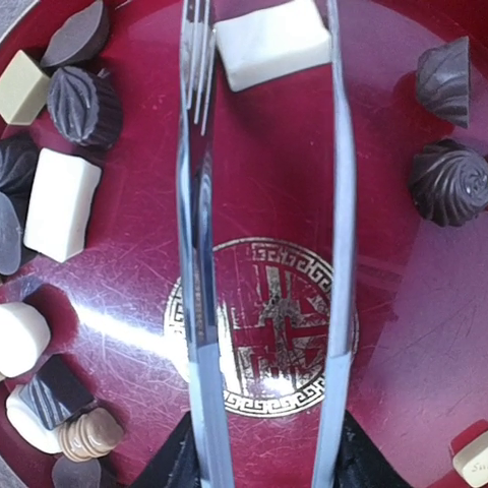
Prompt: Would the red plate at pixel (x=471, y=345) have to move leftward in the picture to reach its centre?
Response: yes

Prompt: If the photo were flipped vertically, which side would the red plate at pixel (x=471, y=345) be on, right or left?
Response: right

Prompt: If the gripper slid straight sideways into the cream cube at pixel (x=18, y=96), which side of the cream cube at pixel (x=18, y=96), as the camera sees it, would take the hit, right or left?
Response: right

